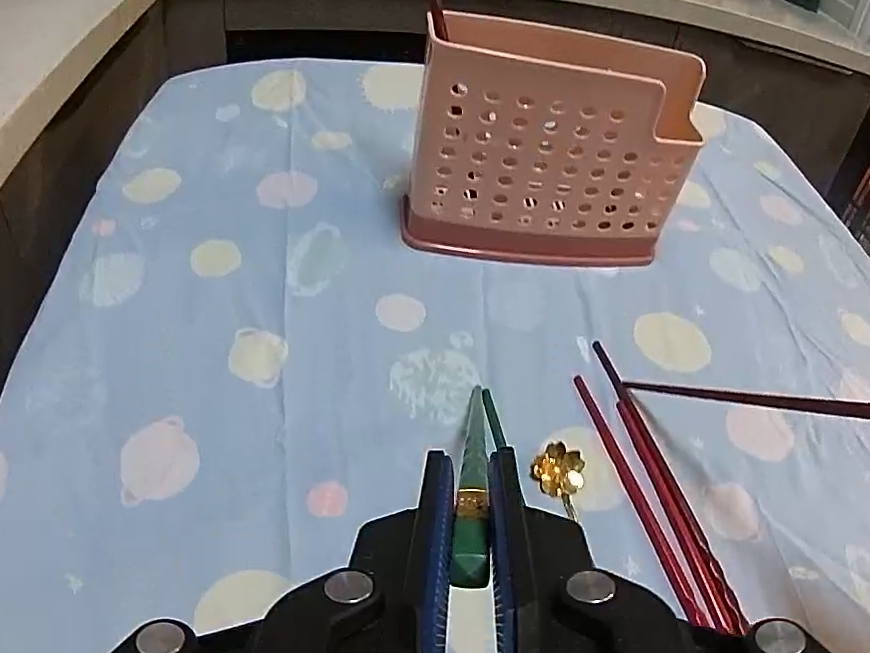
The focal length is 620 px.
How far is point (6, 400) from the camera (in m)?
0.270
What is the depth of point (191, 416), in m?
0.289
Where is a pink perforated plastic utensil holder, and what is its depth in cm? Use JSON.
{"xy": [549, 159], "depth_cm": 36.5}
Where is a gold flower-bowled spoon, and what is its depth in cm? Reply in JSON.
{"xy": [559, 466], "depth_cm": 29.8}
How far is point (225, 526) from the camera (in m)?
0.253
